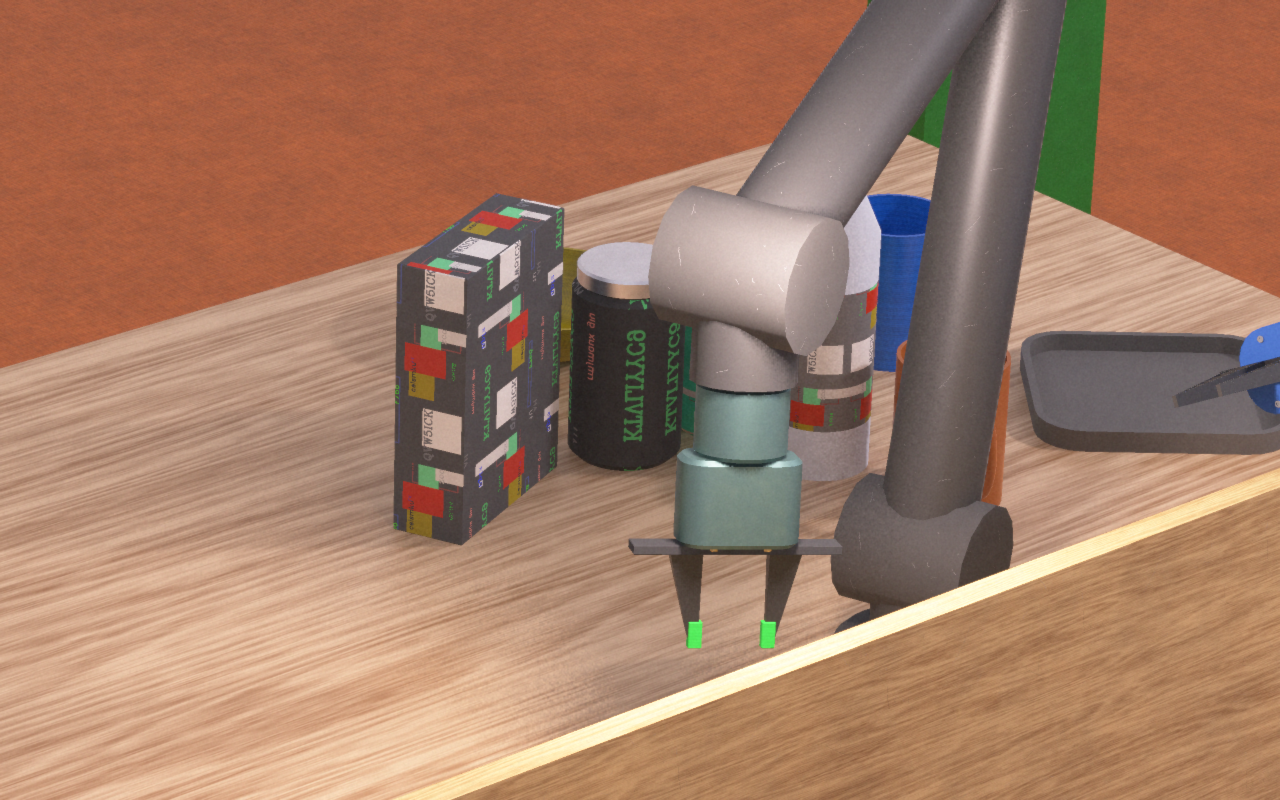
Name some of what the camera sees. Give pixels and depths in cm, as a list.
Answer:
- tray (1136, 391): 396.1 cm

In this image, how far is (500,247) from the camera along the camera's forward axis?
3651 mm

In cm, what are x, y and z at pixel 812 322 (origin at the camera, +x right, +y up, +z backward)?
(10.6, 4.8, -316.2)

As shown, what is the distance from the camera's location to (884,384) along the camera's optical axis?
3.965 meters

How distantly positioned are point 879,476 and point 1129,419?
0.486 m

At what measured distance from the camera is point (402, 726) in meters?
3.434

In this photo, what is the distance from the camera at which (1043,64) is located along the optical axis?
337.7 centimetres

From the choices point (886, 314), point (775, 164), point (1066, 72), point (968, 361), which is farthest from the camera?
point (1066, 72)

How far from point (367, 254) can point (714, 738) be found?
2.809 metres

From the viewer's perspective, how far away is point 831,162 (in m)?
3.186

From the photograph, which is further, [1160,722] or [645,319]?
[645,319]

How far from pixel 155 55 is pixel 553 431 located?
8.754 feet

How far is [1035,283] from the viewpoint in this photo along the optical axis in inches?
163.59

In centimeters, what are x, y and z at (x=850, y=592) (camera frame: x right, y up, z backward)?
(14.3, -13.0, -347.0)

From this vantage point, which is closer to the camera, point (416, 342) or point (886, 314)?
point (416, 342)

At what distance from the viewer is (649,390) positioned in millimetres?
3778

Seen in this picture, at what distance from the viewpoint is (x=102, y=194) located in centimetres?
594.9

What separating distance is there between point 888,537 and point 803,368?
1.165ft
